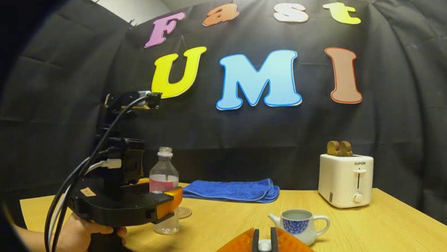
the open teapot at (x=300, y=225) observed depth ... 23 cm.
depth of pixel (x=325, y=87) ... 64 cm.
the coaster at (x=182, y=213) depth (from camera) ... 43 cm.
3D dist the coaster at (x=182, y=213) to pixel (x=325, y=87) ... 72 cm.
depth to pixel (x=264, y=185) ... 63 cm.
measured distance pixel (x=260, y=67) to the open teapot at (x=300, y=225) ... 69 cm.
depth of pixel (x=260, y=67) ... 74 cm.
